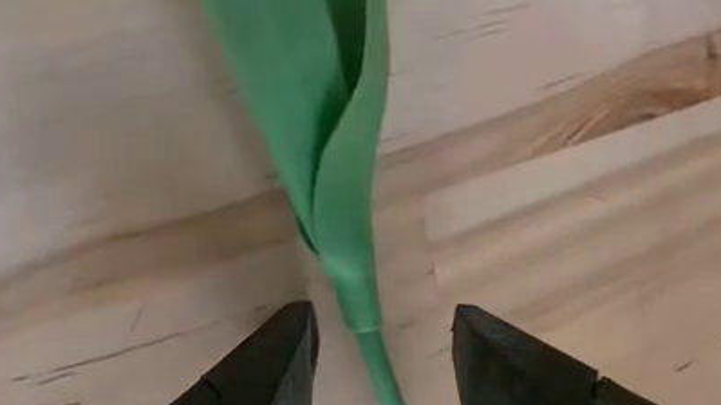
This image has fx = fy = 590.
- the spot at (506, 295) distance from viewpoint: 12.4 centimeters
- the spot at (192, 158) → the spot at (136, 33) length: 2.1 centimeters
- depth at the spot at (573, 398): 6.9 centimeters
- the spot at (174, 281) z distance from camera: 9.7 centimeters
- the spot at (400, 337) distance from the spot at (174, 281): 4.5 centimeters
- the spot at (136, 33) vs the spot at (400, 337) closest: the spot at (136, 33)
